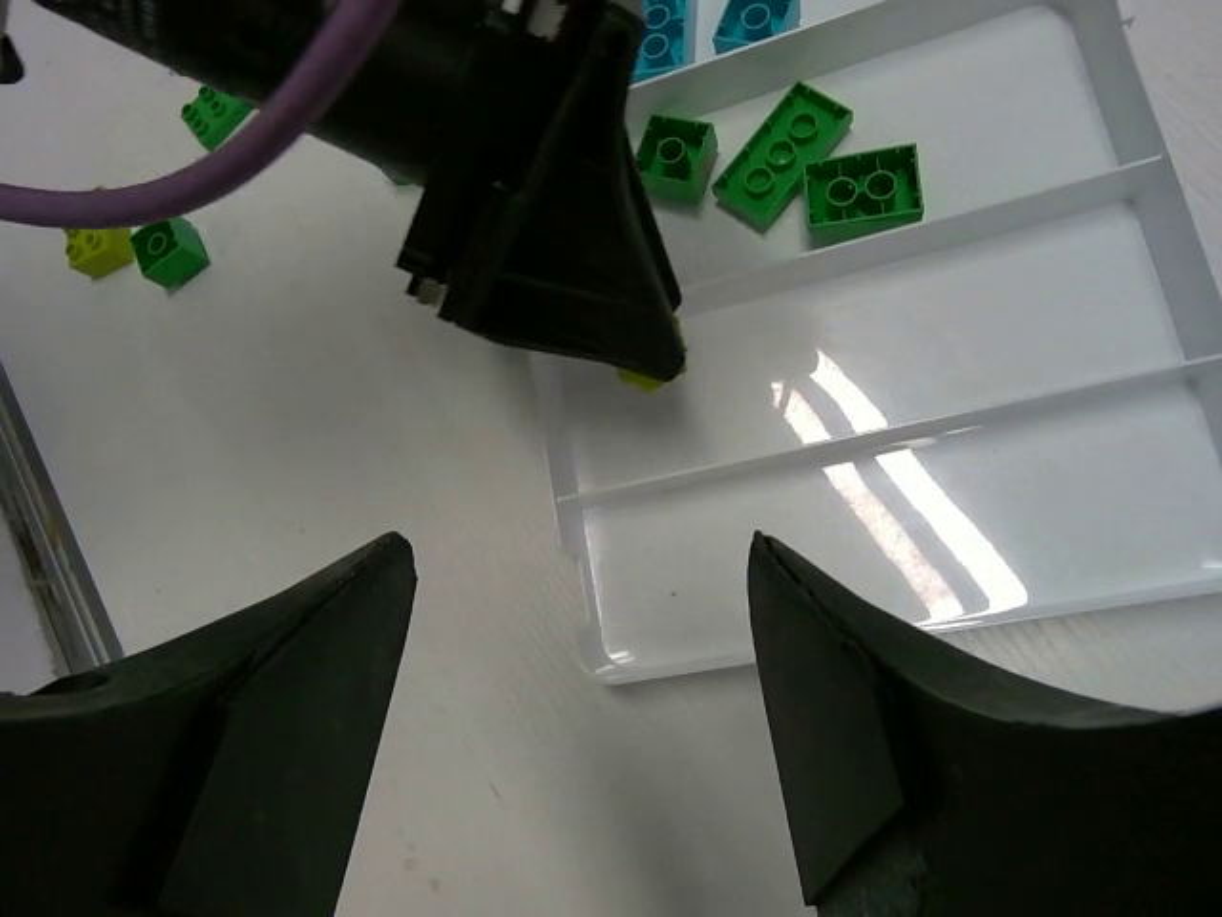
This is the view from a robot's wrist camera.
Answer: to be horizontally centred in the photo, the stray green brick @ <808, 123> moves left.
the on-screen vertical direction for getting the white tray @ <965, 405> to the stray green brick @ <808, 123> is up
